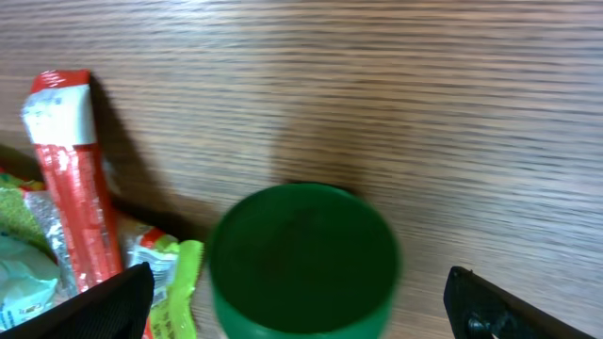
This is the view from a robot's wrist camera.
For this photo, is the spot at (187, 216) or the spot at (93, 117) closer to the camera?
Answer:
The spot at (93, 117)
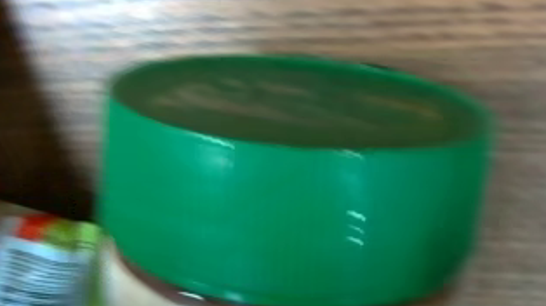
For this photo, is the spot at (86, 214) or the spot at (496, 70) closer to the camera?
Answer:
The spot at (496, 70)
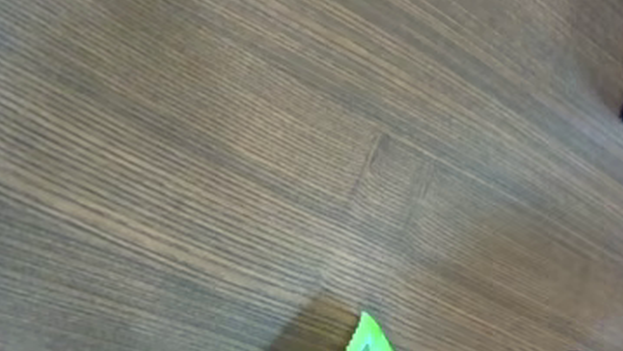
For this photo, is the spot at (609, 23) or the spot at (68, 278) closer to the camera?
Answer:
The spot at (68, 278)
